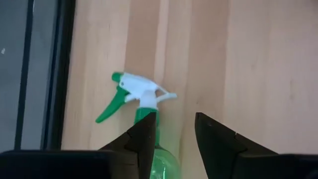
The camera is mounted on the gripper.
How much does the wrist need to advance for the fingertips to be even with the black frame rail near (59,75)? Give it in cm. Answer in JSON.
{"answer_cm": 15.1}

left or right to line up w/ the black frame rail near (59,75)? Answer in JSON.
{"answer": "left"}

